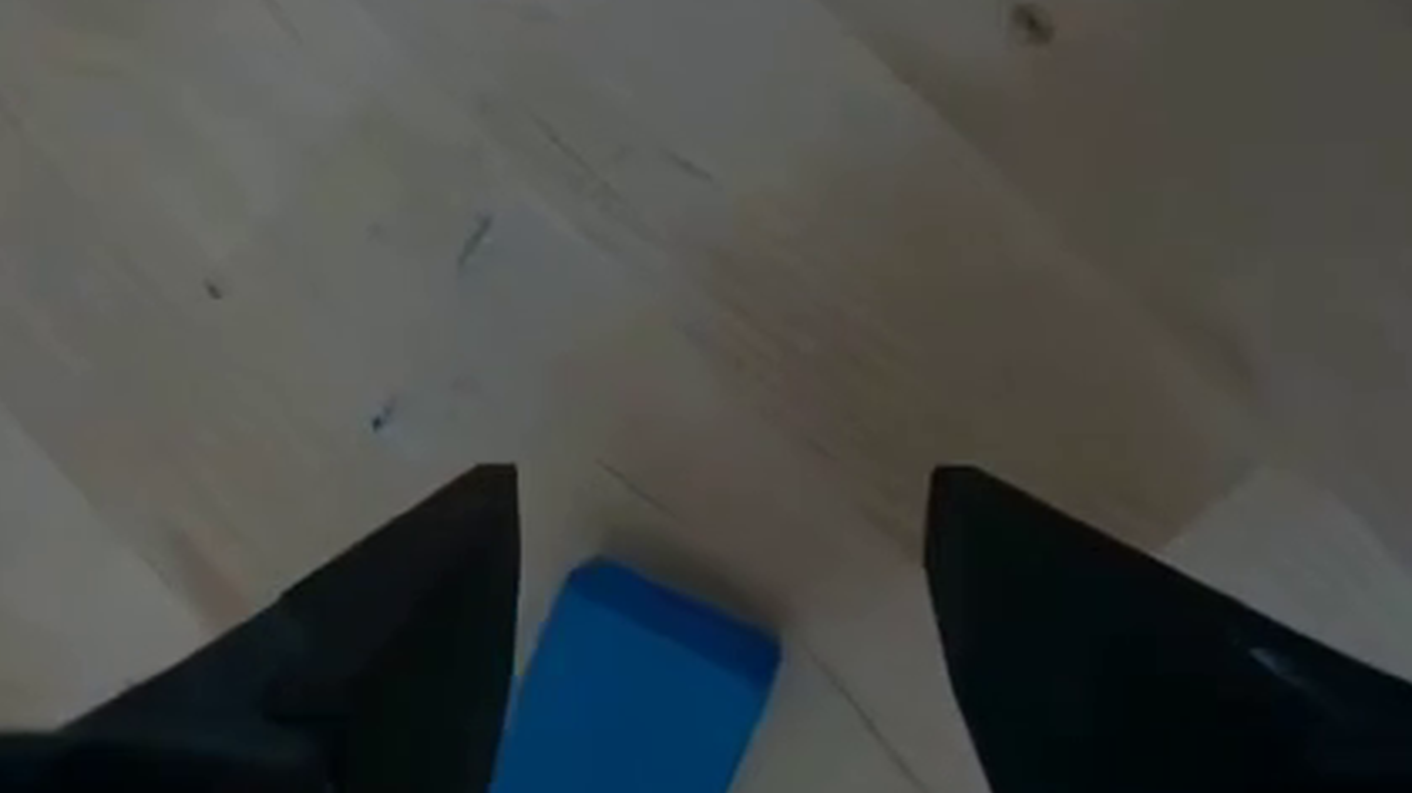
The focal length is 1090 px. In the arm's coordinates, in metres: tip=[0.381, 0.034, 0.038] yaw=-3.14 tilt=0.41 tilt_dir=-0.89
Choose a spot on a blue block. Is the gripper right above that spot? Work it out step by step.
Blue block: at (620, 730)
Spot straight below the gripper: (785, 445)
Error right in the picture ~ -0.019 m
Error up in the picture ~ -0.035 m
Picture right, in the arm's axes = (cos(yaw), sin(yaw)) = (cos(-3.14), sin(-3.14)) = (-1.000, -0.002)
Picture up, in the arm's axes = (-sin(yaw), cos(yaw)) = (0.002, -1.000)
Move = error right * picture right + error up * picture up = -0.019 * (-1.000, -0.002) + (-0.035) * (0.002, -1.000) = (0.019, 0.035) m
Target = tip + move = (0.381, 0.034) + (0.019, 0.035) = (0.400, 0.069) m
Distance to move = sqrt(0.019**2 + 0.035**2) = 0.040 m
Lined up (within 0.02 m)? 0.040 >= 0.02, so no
